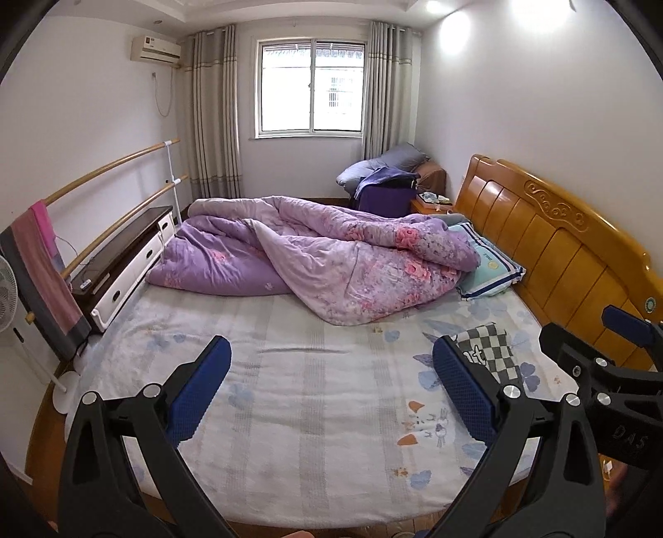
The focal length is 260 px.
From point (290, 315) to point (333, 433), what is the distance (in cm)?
51.1

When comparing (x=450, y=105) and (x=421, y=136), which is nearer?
(x=450, y=105)

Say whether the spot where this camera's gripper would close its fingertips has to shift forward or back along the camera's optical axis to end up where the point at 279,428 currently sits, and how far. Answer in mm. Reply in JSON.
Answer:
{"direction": "forward", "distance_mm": 481}

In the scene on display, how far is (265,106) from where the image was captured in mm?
2801

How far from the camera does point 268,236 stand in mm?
1176

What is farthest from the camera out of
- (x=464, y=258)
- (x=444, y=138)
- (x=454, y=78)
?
(x=444, y=138)

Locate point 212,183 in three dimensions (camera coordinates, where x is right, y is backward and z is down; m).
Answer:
(-1.667, -3.086, -1.143)

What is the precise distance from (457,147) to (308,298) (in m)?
1.983

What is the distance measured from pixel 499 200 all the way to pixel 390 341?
45.68 inches

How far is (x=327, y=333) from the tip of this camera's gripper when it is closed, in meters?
0.831

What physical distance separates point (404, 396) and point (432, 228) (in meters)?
0.720

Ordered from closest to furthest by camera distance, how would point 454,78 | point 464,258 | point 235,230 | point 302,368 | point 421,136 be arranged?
point 302,368
point 464,258
point 235,230
point 454,78
point 421,136

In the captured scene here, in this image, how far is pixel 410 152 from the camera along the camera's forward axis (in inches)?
100.85

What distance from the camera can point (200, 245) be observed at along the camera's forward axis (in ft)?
4.036

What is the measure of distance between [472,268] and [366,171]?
1864mm

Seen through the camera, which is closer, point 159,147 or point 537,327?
point 537,327

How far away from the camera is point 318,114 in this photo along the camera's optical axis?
2.906 m

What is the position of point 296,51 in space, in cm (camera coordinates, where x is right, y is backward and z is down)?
(-46.8, -236.9, -277.7)

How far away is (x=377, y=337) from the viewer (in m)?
0.920

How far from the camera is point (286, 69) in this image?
251.2 cm

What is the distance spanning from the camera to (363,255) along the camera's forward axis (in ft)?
3.707

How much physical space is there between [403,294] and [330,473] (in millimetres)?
717

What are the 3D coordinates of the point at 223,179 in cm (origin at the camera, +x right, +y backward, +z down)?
(-148.0, -306.9, -117.9)

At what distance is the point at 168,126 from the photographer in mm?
2364

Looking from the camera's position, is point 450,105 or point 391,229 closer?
point 391,229

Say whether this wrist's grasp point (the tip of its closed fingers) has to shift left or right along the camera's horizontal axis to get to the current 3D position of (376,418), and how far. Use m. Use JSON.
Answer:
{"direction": "right", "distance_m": 0.130}

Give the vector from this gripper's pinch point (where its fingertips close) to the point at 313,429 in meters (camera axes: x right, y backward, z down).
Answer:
(-0.057, -0.490, 0.437)
